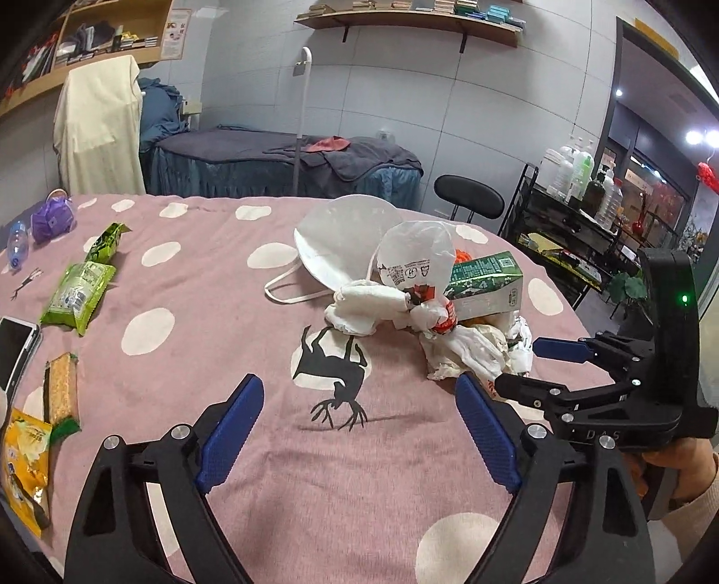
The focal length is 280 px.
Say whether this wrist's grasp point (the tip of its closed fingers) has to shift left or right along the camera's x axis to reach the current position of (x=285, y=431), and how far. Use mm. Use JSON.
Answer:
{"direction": "left", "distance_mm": 51}

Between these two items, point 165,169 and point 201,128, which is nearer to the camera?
point 165,169

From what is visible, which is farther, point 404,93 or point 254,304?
point 404,93

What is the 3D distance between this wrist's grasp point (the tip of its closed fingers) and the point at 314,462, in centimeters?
7.7

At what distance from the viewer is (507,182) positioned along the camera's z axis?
3.517 ft

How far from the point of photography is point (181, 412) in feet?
0.539

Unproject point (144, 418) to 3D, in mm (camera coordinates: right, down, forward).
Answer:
(-168, 91, 151)

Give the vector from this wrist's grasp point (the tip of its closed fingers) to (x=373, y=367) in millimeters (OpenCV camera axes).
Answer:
(11, 19, 93)

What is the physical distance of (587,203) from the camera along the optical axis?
0.631 metres

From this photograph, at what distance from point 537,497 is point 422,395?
6.55 inches

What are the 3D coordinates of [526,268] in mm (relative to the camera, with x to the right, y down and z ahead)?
(274, -55, 398)

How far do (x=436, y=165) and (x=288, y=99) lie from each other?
3.560 ft

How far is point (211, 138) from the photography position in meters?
1.223

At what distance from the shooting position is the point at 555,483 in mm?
46

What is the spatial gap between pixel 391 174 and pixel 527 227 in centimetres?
48.1

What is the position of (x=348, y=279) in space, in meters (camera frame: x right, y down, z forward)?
(-0.014, -0.024, 0.302)

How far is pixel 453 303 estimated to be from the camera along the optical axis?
23.9 cm

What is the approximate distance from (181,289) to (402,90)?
1391 mm

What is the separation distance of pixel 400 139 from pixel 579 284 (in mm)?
1076

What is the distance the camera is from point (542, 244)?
2.096 feet

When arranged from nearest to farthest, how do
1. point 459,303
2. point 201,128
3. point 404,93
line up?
point 459,303, point 404,93, point 201,128

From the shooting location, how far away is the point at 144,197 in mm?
505

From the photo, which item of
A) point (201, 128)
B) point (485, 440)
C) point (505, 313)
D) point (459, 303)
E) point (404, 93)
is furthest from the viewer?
point (201, 128)

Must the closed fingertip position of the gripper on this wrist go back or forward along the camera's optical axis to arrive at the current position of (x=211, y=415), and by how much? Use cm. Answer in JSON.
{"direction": "back", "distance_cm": 5.1}

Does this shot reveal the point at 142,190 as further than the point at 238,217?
Yes

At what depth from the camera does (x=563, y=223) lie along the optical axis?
653 millimetres

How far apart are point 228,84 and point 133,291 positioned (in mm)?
2373
